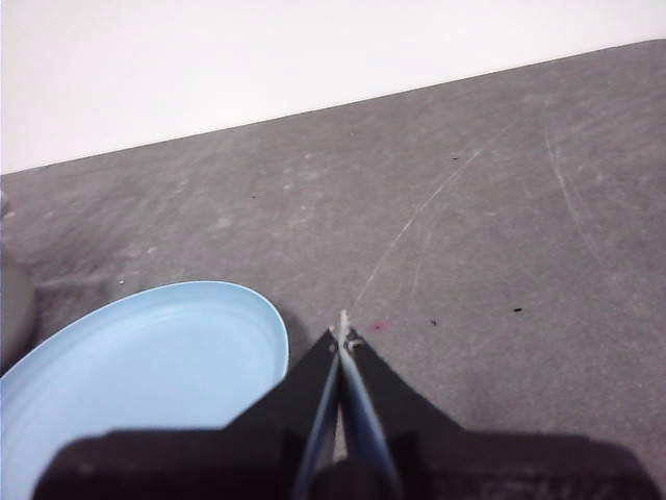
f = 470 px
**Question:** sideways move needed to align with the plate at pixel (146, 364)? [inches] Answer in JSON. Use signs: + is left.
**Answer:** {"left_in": 5.2}

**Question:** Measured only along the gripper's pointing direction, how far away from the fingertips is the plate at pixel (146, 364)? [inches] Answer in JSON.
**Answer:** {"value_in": 6.2}

